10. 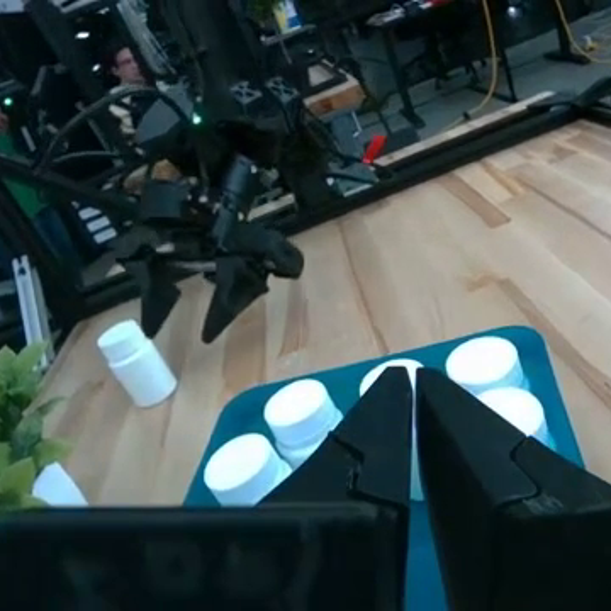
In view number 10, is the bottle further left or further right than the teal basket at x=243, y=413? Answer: Left.
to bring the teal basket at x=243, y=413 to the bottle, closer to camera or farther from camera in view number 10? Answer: Farther.
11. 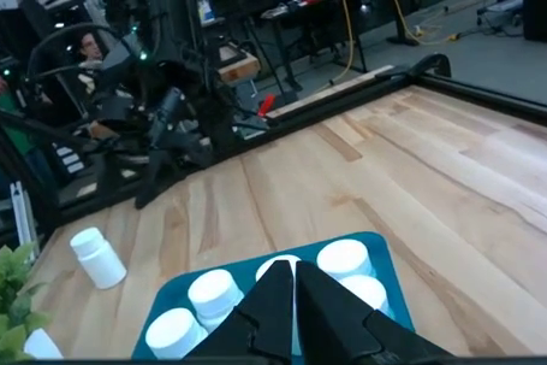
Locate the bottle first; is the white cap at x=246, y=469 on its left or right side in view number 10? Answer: Right.
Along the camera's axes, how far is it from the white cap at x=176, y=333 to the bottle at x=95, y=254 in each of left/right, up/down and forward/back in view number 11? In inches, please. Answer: Left 6 in / up 1 in / forward 8 in.
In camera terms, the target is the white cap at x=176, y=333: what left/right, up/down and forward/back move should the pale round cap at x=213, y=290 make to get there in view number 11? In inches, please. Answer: Left 1 in / down 1 in / back 1 in.
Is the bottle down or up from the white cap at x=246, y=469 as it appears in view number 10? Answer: Up.
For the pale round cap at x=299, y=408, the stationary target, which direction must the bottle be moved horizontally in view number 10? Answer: Right.
